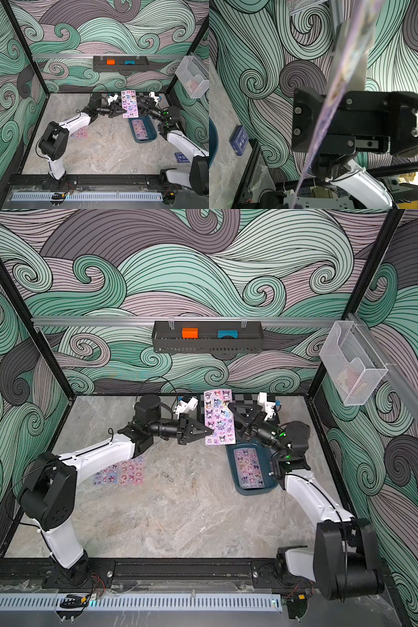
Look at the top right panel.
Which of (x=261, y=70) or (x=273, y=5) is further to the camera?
(x=261, y=70)

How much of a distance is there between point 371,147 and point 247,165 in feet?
1.658

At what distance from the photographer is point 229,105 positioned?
20.80 inches

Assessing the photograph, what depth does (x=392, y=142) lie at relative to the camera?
0.193 m

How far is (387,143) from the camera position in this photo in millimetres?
208

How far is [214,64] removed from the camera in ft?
1.806

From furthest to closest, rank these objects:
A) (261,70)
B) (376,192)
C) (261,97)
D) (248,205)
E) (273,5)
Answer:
1. (261,97)
2. (261,70)
3. (273,5)
4. (248,205)
5. (376,192)

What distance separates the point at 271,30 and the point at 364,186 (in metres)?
0.499

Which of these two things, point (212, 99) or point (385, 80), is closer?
point (212, 99)

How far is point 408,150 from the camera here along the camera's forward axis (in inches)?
6.69

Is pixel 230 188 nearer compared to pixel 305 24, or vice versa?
pixel 230 188

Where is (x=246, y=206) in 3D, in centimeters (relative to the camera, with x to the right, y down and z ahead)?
(-19.5, 28.0, 41.9)

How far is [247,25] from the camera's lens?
1.706 ft

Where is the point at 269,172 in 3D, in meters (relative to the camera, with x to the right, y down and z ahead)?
(-0.216, 0.309, 0.728)

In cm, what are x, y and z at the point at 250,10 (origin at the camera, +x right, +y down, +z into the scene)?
(-20.1, -27.5, 50.5)

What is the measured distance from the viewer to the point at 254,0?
1.629ft

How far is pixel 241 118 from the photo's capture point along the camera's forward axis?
646 millimetres

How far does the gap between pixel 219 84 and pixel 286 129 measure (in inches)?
12.52

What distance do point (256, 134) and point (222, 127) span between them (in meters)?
0.238

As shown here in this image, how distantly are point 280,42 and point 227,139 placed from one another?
0.348 metres

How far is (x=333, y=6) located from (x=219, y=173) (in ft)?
1.793

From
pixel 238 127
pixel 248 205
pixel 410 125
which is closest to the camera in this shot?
pixel 410 125

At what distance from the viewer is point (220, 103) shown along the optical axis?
475mm
